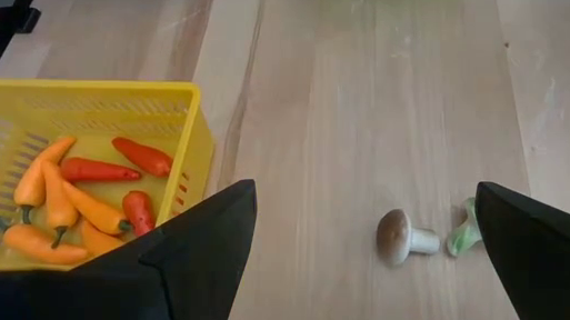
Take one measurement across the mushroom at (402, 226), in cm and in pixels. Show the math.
Actual span ≈ 2.3 cm
Edges: (397, 209), (410, 251)
Apparent span = √((410 - 397)² + (251 - 209)²) = 44 px
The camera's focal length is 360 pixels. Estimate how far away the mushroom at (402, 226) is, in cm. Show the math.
Depth = focal length · actual span / apparent span = 360 · 2.3 / 44 = 18.8 cm
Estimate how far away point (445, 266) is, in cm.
20.2
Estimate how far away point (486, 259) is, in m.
0.201
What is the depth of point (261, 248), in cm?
21.7
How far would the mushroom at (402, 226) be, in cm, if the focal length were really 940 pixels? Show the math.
Depth = focal length · actual span / apparent span = 940 · 2.3 / 44 = 49.1 cm
